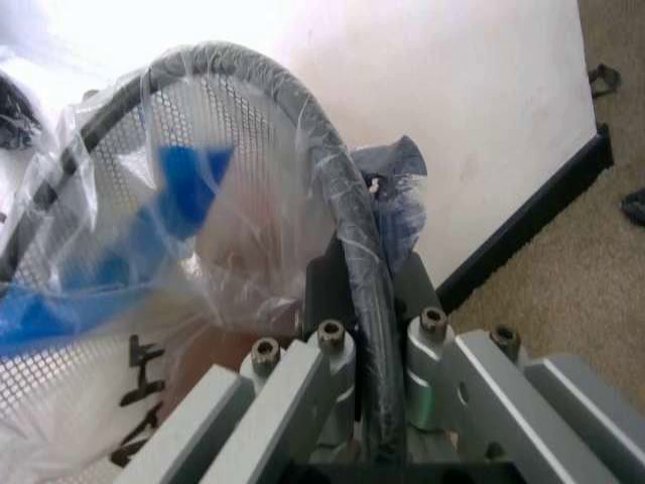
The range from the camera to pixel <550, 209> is 47.6 cm.
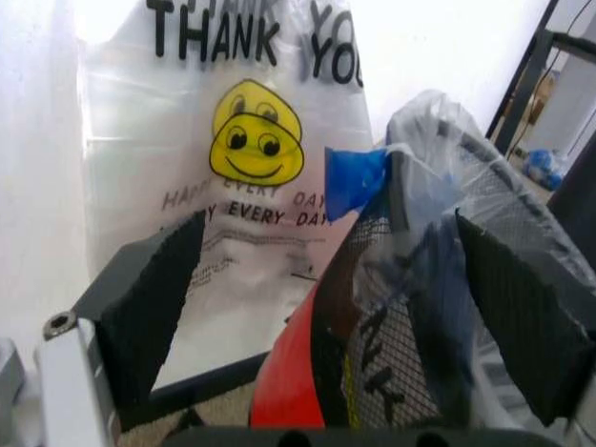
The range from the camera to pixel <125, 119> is 23.3 cm.
